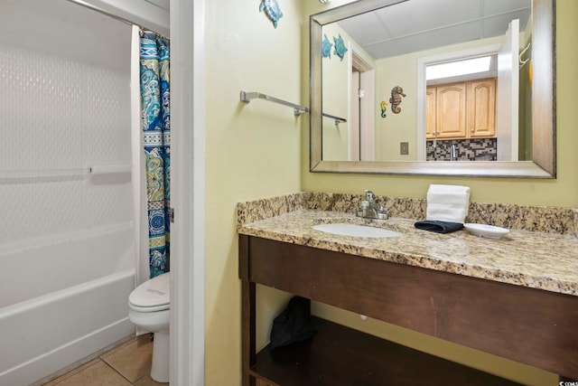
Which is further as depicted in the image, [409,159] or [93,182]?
[93,182]

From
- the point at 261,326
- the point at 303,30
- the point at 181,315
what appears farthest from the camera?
the point at 303,30

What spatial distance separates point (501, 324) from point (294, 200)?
3.22 feet

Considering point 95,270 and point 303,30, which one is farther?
point 95,270

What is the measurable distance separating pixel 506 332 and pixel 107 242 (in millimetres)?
2598

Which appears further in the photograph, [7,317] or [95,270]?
[95,270]

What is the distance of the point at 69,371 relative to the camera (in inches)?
61.1

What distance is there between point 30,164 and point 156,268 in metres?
1.16

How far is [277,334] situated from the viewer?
4.35 feet

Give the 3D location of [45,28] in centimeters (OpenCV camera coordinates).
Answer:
(-170, -115, 197)

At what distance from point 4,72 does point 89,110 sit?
50 cm

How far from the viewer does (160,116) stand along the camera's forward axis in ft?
5.56

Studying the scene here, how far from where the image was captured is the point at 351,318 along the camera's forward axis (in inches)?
57.4

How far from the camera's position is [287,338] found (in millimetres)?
1309

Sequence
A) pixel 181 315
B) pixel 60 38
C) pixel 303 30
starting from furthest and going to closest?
pixel 60 38, pixel 303 30, pixel 181 315

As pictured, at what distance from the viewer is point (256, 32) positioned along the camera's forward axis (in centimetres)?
125

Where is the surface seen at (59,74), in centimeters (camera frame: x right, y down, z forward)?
(-166, -86, 204)

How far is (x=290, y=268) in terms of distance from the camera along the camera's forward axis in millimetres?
1038

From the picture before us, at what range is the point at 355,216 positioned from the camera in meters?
1.38

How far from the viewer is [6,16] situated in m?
1.80

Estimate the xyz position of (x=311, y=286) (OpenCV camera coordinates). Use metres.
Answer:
(0.08, 0.33, 1.00)

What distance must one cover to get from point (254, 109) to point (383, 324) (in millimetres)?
1187

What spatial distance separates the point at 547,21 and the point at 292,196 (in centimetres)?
121
